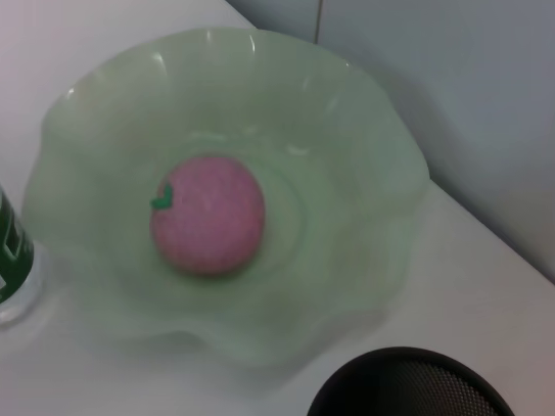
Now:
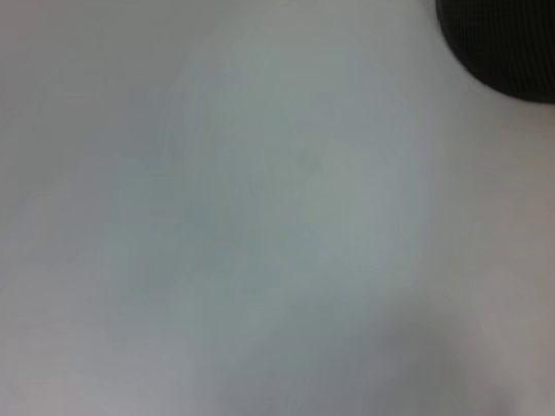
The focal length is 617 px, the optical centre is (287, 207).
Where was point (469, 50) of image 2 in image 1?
out of view
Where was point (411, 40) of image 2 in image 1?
out of view
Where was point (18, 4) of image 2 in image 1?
out of view
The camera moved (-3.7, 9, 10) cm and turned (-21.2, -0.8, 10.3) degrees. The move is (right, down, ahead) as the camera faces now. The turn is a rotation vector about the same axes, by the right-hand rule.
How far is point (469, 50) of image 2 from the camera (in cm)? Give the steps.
In image 1: out of view, so can't triangulate
Estimated depth ~ 21.8 cm
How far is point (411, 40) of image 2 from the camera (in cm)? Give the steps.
In image 1: out of view, so can't triangulate
Estimated depth ~ 23.0 cm
